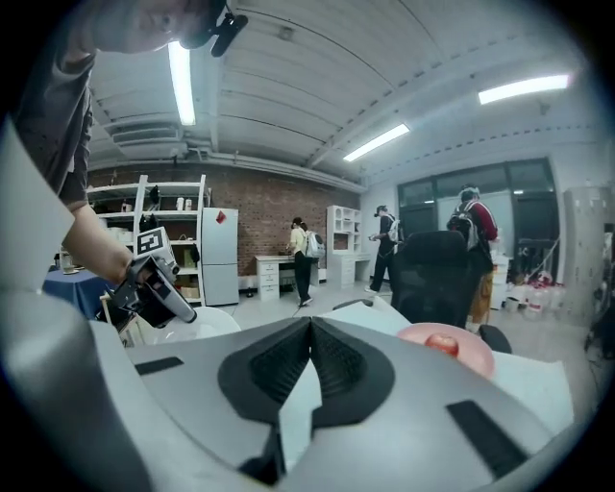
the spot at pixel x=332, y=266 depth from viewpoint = 11 feet
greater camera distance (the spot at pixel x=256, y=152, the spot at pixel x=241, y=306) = The spot at pixel x=256, y=152
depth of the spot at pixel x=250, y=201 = 9 feet
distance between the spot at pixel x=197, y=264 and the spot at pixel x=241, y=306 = 3 feet
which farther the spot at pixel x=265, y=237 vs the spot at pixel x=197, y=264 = The spot at pixel x=265, y=237
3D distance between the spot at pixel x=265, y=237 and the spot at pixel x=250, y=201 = 3 feet
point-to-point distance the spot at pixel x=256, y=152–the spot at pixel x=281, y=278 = 9 feet
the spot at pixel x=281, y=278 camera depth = 10 feet
